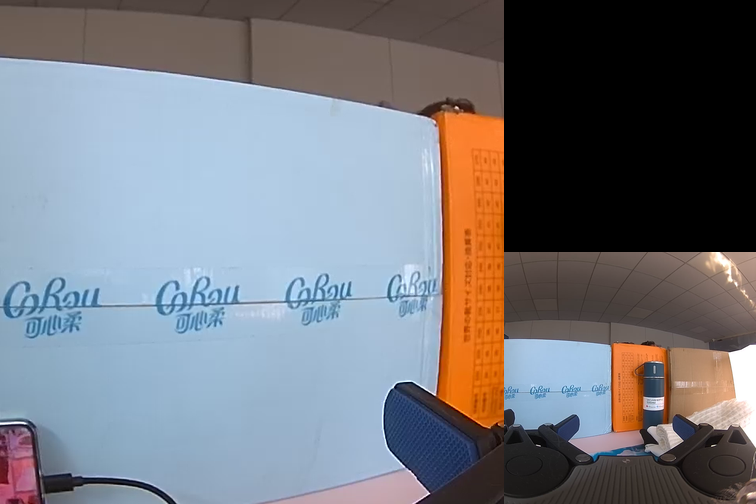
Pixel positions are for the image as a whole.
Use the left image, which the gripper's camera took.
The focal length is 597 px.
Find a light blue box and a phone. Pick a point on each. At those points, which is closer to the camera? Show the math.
Light blue box: pixel (95, 254), depth ~ 32.9 cm
Phone: pixel (11, 481), depth ~ 29.1 cm
Comparison: 29.1 < 32.9
Answer: phone
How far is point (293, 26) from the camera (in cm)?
425.6
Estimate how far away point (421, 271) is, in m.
0.427
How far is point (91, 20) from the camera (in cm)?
402.7
